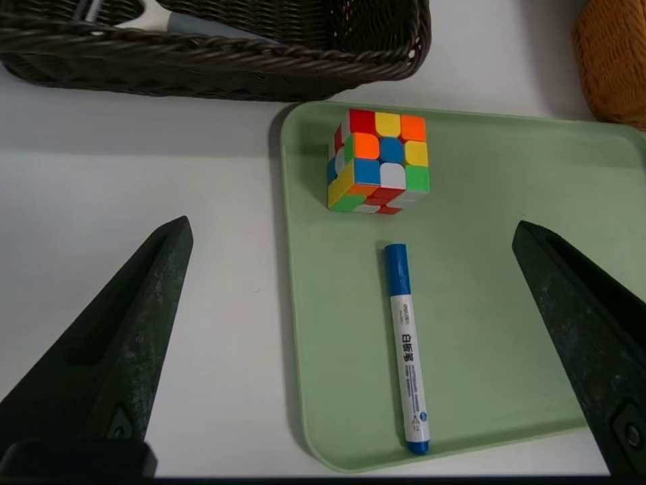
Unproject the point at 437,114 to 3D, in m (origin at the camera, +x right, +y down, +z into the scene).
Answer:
(0.098, -0.110, 0.373)

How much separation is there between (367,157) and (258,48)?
95 mm

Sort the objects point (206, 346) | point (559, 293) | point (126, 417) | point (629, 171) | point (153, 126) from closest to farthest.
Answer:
point (126, 417), point (559, 293), point (206, 346), point (153, 126), point (629, 171)

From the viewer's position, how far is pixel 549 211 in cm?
39.1

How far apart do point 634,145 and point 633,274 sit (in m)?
0.14

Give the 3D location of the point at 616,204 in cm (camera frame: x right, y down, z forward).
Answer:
(28.2, -3.7, 41.7)

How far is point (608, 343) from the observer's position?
0.273ft

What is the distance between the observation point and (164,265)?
0.332ft

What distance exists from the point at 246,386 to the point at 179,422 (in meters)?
0.05

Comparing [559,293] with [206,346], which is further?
[206,346]

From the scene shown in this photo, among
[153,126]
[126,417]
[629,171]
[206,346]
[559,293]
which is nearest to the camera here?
[126,417]

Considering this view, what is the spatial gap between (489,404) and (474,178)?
184mm

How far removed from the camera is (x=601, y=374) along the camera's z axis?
86 mm

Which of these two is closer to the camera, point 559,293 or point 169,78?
point 559,293

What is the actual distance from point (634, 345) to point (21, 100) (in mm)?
356

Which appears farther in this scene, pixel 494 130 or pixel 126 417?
pixel 494 130

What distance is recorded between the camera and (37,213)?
275mm

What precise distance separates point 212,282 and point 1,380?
133mm

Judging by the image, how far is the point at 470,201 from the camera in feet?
1.21

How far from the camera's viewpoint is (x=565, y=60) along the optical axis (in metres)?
0.46

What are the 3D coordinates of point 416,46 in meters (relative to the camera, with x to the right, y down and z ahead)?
(0.058, -0.121, 0.269)

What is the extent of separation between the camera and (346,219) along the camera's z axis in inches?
13.12

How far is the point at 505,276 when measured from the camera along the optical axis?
1.181 feet
